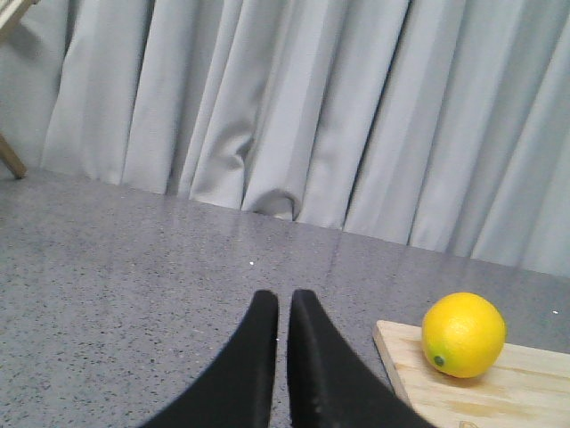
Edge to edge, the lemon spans eight centimetres.
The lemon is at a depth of thirty-seven centimetres.
